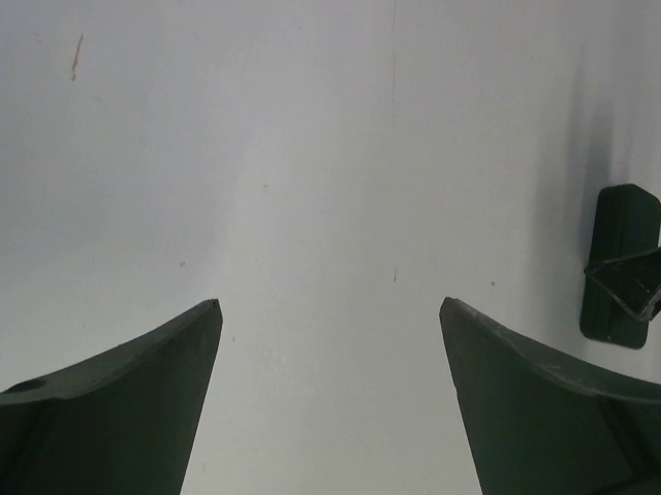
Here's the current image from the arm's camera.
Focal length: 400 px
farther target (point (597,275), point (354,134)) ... point (597,275)
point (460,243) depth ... 33 centimetres
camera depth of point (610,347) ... 43 centimetres
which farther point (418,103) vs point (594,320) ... point (594,320)
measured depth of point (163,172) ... 23 centimetres
